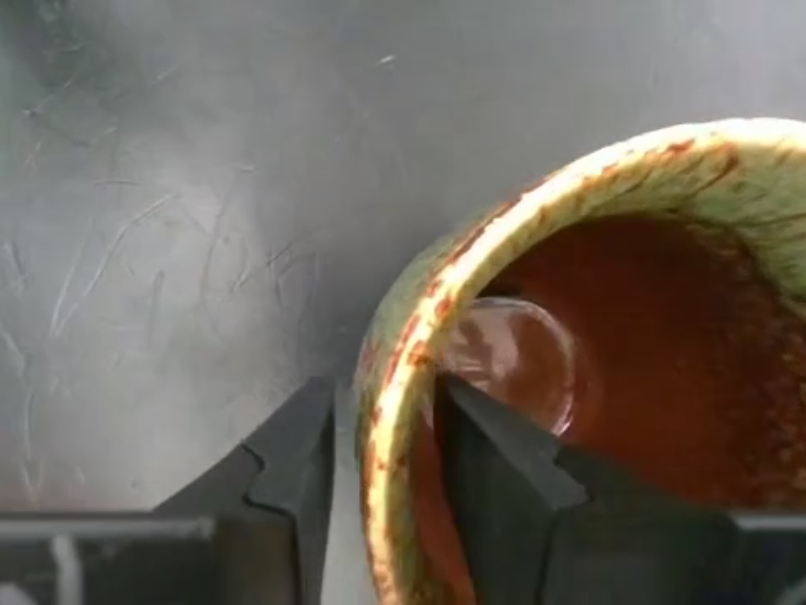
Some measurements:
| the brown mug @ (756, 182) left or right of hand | right |
